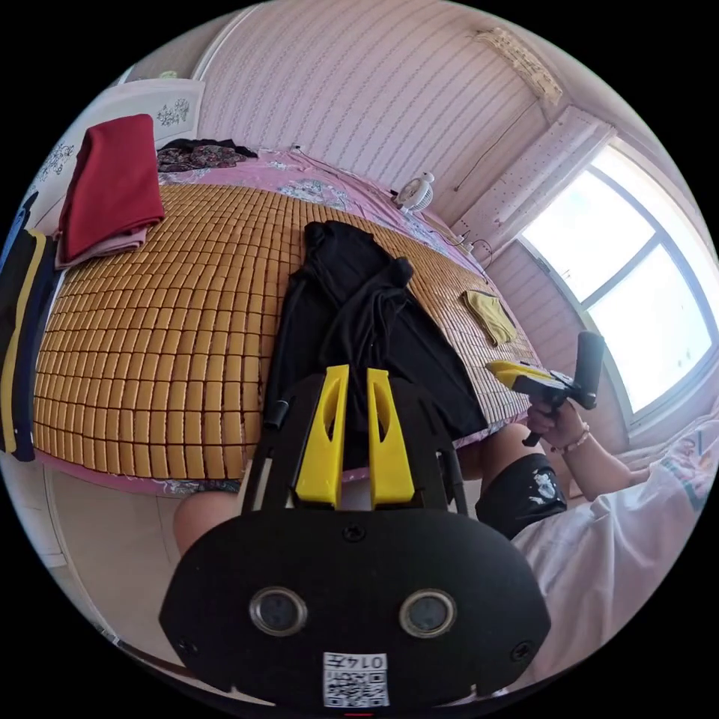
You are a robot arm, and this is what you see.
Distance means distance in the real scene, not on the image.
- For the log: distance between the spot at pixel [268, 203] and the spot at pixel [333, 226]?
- about 27.3 cm
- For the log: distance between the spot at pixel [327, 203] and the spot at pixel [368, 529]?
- about 110.9 cm
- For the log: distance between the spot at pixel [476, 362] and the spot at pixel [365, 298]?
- about 43.6 cm
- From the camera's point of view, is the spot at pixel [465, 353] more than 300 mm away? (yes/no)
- yes
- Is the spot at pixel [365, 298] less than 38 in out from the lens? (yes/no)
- yes
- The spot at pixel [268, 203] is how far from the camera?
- about 58.3 cm
